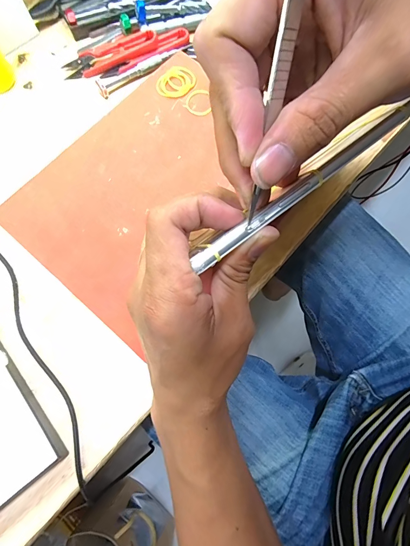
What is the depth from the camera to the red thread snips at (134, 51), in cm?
31.9
